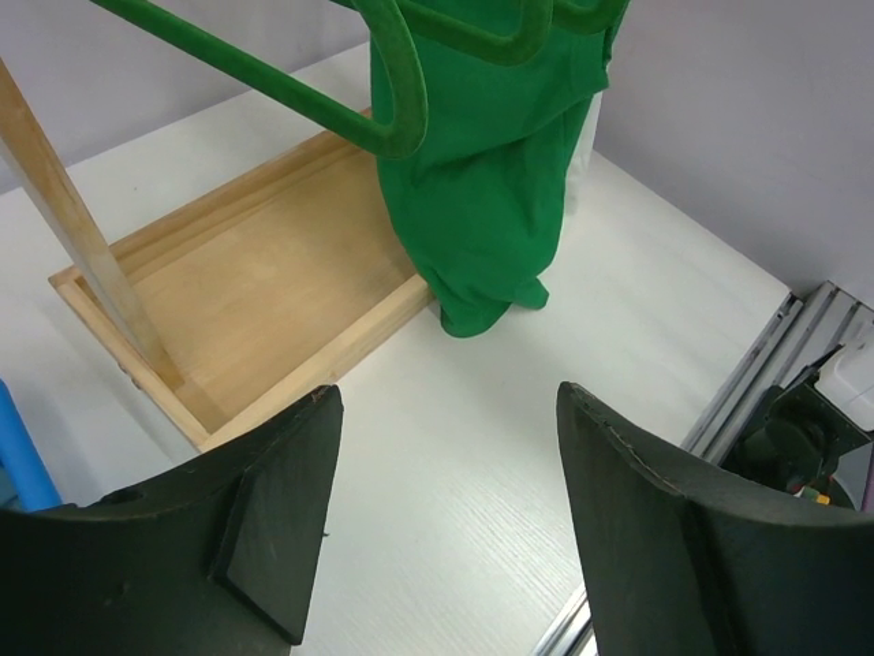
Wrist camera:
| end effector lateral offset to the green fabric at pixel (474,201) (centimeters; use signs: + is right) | 2.6 |
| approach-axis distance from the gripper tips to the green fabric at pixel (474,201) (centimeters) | 36.1 |
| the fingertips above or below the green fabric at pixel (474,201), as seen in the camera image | below |
